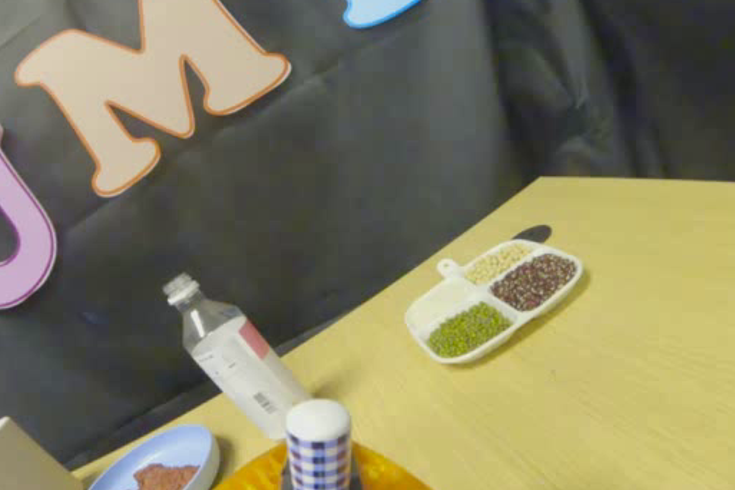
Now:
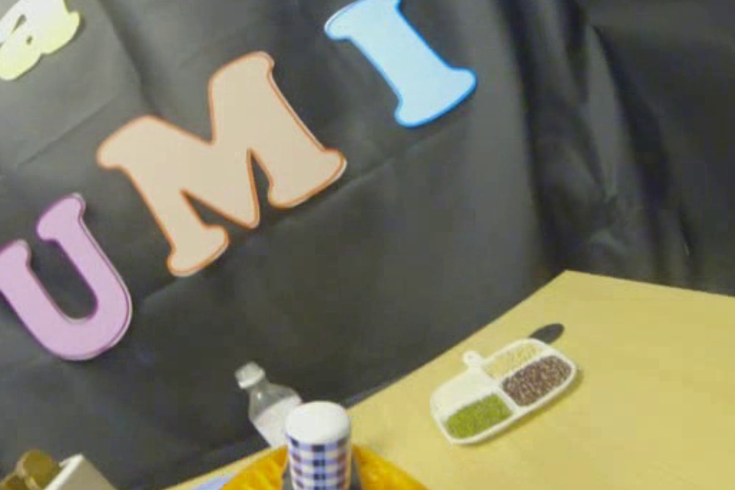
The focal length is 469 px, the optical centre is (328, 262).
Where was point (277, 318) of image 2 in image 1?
[220, 241]
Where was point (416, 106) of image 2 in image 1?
[366, 8]
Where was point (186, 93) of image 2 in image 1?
[115, 5]
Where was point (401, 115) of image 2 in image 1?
[351, 17]
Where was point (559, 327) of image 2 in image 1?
[546, 228]
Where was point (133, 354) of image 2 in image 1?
[63, 296]
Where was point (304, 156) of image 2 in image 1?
[244, 60]
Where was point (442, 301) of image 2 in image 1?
[402, 217]
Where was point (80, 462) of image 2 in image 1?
[5, 424]
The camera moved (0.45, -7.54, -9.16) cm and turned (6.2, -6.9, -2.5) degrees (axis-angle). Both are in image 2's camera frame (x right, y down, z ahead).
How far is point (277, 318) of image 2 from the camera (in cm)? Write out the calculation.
Same point in image 1: (220, 241)
Lens distortion: too large to triangulate
Depth ≈ 84.0 cm
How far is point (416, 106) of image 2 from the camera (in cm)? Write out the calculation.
Same point in image 1: (366, 8)
Lens distortion: too large to triangulate
Depth ≈ 78.1 cm
